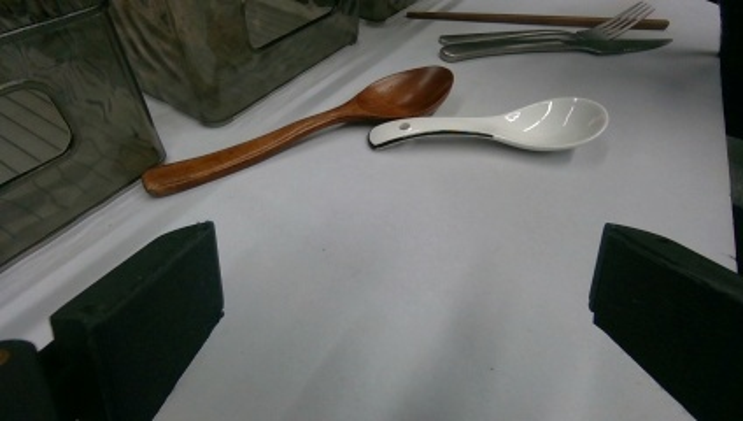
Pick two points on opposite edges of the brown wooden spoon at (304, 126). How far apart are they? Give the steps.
Physical size: about 17.7 cm
Endpoints: (143, 177), (452, 81)
Apparent size = sqrt((452 - 143)^2 + (177 - 81)^2) = 324 px
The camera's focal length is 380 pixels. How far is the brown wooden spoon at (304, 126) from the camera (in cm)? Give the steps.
Distance = focal length * physical size / apparent size = 380 * 17.7 / 324 = 20.8 cm
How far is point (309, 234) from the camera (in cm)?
17.0
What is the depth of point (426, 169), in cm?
20.5
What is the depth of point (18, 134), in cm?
19.5
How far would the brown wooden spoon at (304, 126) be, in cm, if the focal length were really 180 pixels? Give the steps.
Distance = focal length * physical size / apparent size = 180 * 17.7 / 324 = 9.8 cm
